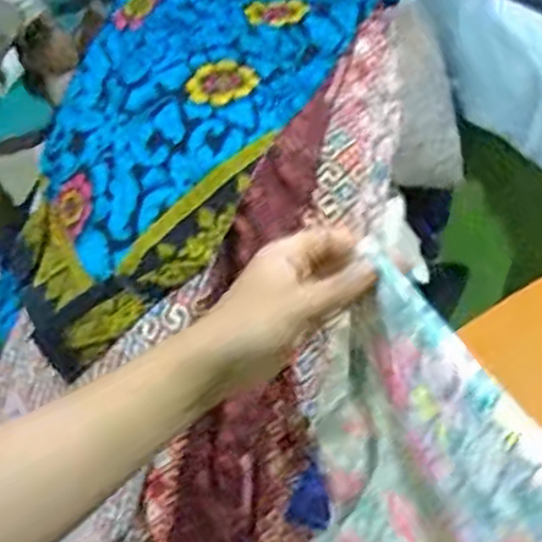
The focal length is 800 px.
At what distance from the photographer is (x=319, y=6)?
114.4cm

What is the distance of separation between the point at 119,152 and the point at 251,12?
0.972 ft

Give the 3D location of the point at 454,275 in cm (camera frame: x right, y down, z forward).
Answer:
(26.2, 0.6, 114.7)

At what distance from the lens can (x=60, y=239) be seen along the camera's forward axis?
104.0 centimetres

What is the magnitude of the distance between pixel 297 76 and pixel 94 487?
2.442 ft

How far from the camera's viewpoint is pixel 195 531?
3.654 ft

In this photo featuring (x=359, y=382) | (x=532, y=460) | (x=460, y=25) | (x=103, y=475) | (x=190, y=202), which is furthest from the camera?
(x=460, y=25)

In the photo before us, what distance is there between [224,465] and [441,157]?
0.542 meters

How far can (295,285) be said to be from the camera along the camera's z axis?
461 mm

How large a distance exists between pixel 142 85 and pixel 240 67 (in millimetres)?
126

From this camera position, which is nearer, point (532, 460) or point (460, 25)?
point (532, 460)

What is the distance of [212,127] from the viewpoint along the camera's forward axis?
0.956m

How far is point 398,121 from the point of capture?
1076mm

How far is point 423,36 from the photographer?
1.210 metres

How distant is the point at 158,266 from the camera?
0.956 m

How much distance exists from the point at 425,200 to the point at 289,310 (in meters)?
0.905

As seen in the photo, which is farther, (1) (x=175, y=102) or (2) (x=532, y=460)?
(1) (x=175, y=102)

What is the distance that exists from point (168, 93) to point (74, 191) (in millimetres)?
174

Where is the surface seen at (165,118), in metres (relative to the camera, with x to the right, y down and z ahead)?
(-0.129, -0.189, 0.984)

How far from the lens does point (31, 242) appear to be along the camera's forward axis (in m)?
1.104

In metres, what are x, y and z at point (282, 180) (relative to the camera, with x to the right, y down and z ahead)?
(0.013, -0.110, 0.968)

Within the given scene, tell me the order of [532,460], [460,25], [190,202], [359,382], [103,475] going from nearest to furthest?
[532,460] < [103,475] < [359,382] < [190,202] < [460,25]
